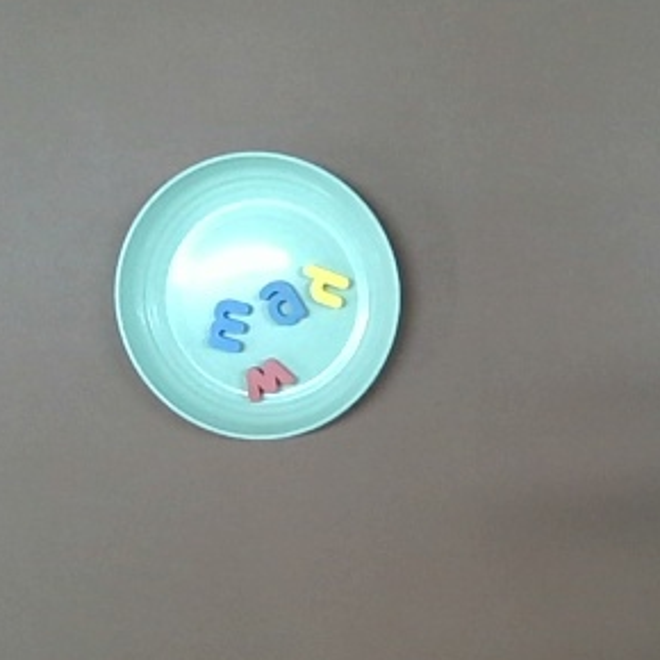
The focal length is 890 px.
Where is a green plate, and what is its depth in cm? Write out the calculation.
Position in the image: (258, 287)
Edge pixels: (258, 153), (258, 438)
Size in the image = 438 - 153 = 285 px
Real size ≈ 19.8 cm
Depth = focal length * real size / size in the image = 890 * 19.8 / 285 = 61.8 cm
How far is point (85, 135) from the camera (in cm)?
62.6
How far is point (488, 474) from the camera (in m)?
0.658
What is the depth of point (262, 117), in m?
0.622
